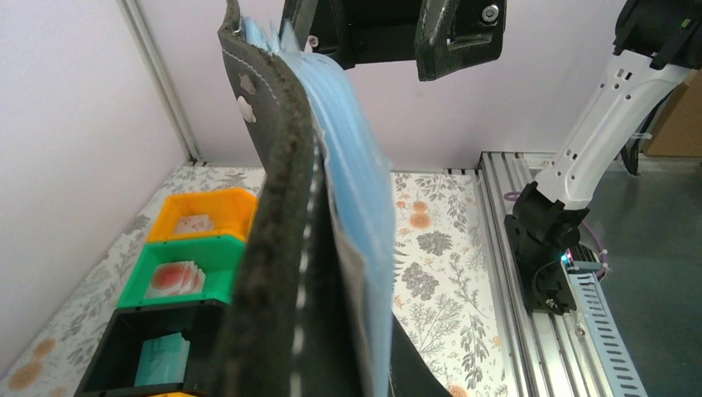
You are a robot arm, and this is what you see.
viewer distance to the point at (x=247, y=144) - 91 cm.
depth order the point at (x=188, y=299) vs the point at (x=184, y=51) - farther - The point at (x=184, y=51).
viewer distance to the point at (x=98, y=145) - 65 cm.
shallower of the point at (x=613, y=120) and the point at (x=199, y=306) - The point at (x=613, y=120).
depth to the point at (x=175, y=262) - 60 cm.
